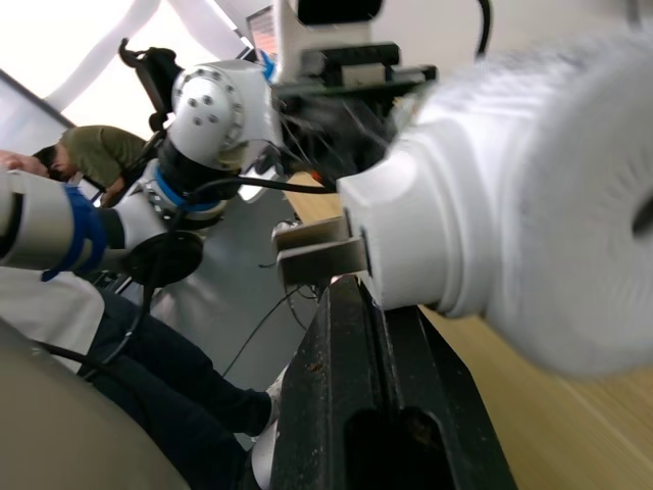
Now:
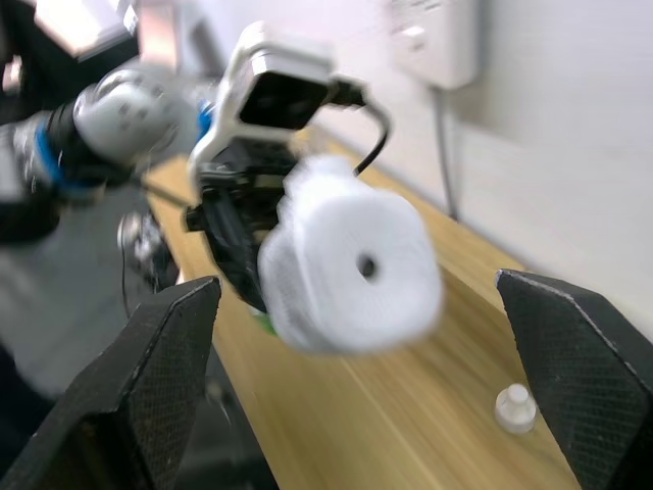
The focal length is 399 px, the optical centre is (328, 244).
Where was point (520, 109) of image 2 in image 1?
out of view
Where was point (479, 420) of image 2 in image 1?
out of view
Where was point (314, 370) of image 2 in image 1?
[505, 373]
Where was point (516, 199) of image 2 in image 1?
out of view
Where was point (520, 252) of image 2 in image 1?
out of view
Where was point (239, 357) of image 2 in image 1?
hidden
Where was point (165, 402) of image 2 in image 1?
on the gripper
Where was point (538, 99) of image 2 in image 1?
out of view
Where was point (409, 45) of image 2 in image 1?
out of view
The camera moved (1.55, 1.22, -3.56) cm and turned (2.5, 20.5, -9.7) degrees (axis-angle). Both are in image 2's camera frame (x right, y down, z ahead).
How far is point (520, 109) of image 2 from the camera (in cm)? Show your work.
Match in image 1: out of view, so can't triangulate
Depth by eye ≈ 28.9 cm
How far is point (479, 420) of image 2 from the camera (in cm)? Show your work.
Match in image 1: out of view, so can't triangulate
Depth by eye ≈ 29.8 cm
